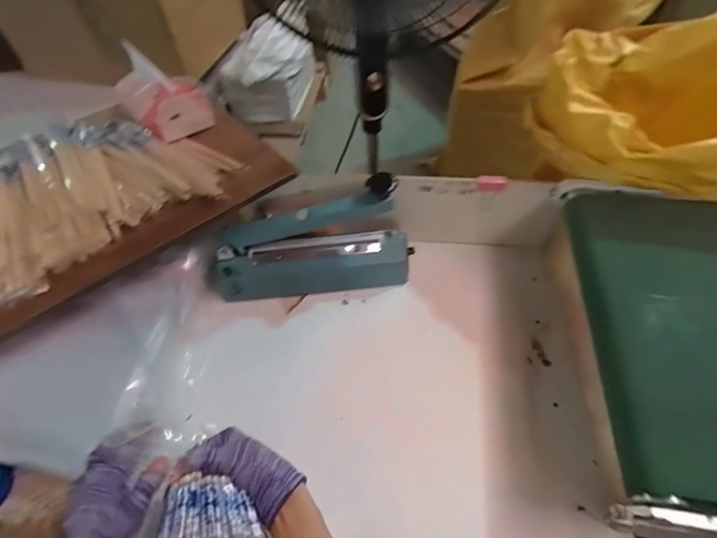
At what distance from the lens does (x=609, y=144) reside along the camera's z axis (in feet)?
1.645

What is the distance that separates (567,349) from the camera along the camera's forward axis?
56.9 cm

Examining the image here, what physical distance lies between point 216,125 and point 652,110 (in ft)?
2.567

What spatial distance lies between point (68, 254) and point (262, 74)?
1.105 meters

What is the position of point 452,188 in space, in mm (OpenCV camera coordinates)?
(150, -128, 617)

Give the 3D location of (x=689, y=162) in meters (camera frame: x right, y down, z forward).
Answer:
(0.396, -0.127, 0.462)

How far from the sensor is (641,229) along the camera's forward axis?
19.81 inches

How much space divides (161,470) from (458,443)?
349 millimetres

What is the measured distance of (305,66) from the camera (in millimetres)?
1548

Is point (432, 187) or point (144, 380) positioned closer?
point (144, 380)

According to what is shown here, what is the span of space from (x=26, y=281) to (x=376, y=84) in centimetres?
59.7

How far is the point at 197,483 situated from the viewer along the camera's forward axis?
380 millimetres

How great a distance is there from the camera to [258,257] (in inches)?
23.85

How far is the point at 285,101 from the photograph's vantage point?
1.470 m

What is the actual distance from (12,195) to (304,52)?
117.5 centimetres

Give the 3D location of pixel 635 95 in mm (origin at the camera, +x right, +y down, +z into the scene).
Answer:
(491, -307, 685)

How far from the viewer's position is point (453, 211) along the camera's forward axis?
64.1 cm

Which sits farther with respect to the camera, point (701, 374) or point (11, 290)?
point (11, 290)

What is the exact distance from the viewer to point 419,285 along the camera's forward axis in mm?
645

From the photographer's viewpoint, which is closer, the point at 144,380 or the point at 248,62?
the point at 144,380

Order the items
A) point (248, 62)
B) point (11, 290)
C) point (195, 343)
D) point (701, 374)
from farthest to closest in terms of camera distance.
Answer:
point (248, 62), point (195, 343), point (11, 290), point (701, 374)

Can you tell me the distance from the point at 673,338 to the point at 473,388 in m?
0.241

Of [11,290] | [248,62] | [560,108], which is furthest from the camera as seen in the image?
[248,62]
